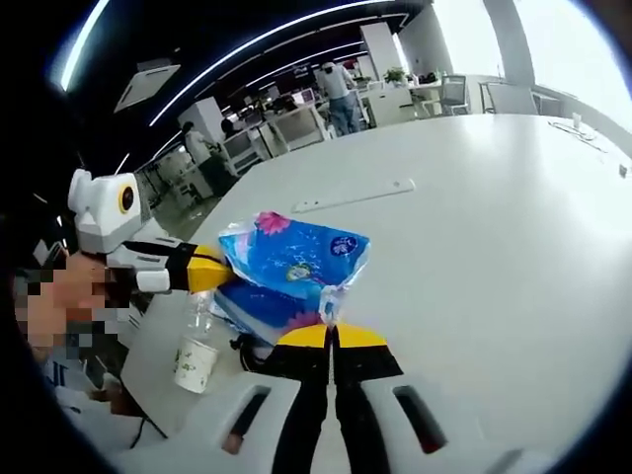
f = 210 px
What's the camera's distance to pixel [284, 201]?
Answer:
0.580 m
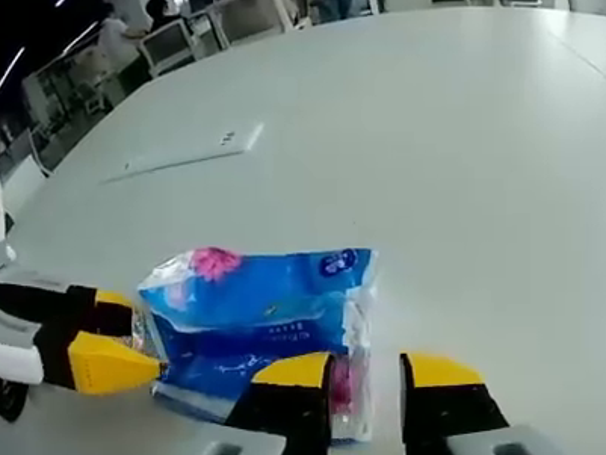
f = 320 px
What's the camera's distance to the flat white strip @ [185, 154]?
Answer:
0.373 m
